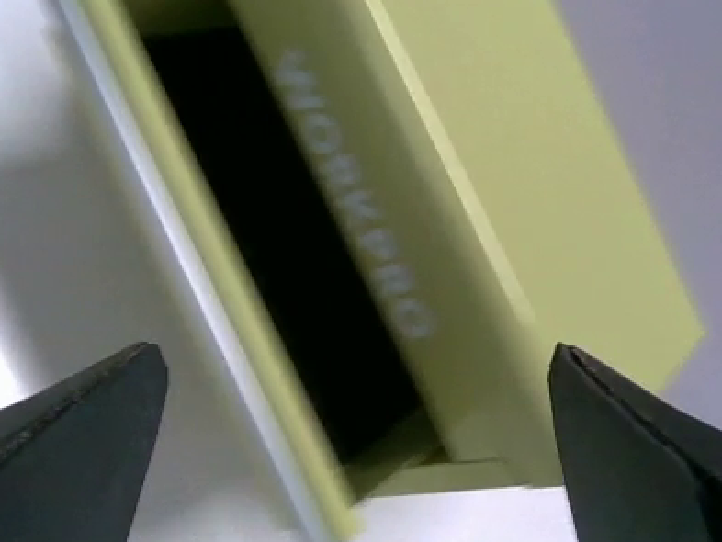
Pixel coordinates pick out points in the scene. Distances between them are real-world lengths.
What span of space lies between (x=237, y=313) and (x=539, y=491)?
374 millimetres

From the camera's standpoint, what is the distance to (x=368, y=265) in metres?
0.31

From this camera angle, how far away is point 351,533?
0.912 feet

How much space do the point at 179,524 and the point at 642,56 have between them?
0.45 meters

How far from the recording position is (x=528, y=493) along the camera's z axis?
0.55 m

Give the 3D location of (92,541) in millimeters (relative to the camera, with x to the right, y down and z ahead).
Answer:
(-43, 43, 116)

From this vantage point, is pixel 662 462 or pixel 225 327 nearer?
pixel 662 462

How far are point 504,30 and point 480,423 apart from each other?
0.17 m

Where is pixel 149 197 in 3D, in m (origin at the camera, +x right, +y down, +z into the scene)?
(-0.079, -0.027, 0.272)

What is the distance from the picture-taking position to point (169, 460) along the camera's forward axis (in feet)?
1.27

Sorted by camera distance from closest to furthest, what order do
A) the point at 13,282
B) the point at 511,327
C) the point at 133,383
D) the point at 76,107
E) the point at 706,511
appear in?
1. the point at 706,511
2. the point at 133,383
3. the point at 511,327
4. the point at 13,282
5. the point at 76,107

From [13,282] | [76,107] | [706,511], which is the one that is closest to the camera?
[706,511]

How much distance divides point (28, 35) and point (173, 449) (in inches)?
9.49

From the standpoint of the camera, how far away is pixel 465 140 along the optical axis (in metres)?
0.28

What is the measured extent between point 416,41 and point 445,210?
6.7 centimetres

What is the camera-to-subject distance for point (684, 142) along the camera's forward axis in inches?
21.02

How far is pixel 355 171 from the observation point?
298 millimetres

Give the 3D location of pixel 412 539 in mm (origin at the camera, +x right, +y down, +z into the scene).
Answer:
(34, 177, 470)

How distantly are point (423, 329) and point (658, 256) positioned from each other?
132 millimetres

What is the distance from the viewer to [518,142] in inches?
11.90

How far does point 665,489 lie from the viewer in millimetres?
89

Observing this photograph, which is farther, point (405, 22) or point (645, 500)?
point (405, 22)

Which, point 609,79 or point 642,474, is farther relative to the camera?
point 609,79
